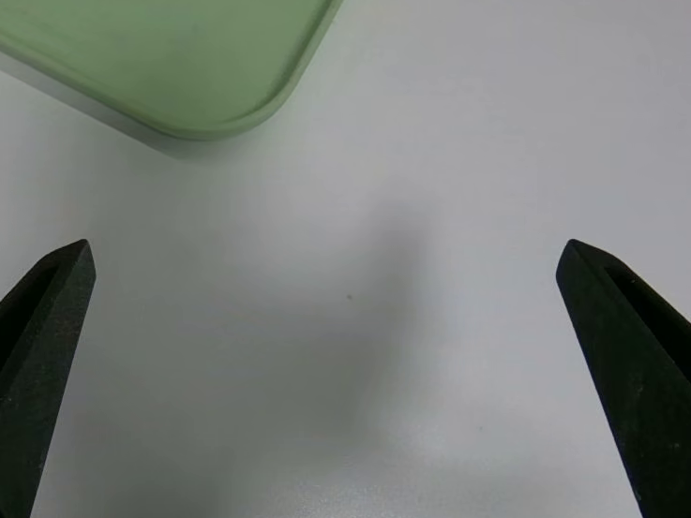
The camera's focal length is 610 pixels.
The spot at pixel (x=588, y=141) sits 9.3 inches from the camera.
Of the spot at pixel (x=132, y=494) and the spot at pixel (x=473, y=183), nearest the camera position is the spot at pixel (x=132, y=494).
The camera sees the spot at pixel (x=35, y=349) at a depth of 3.3 inches.
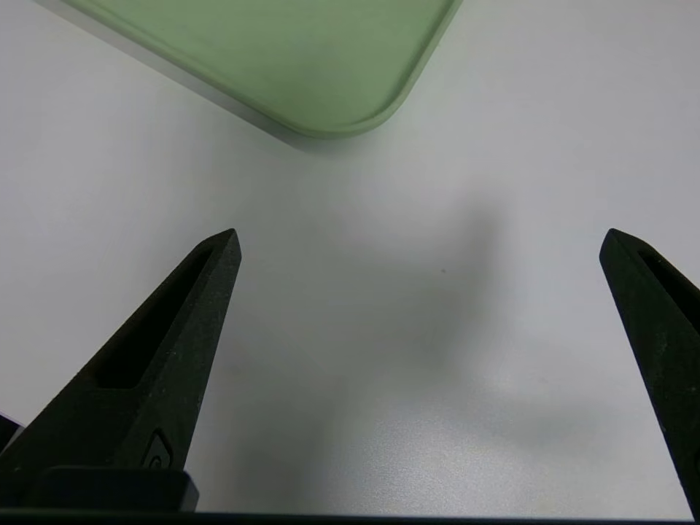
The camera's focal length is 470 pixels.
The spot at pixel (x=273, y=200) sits 7.5 inches from the camera.
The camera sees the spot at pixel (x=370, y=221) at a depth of 7.6 inches.
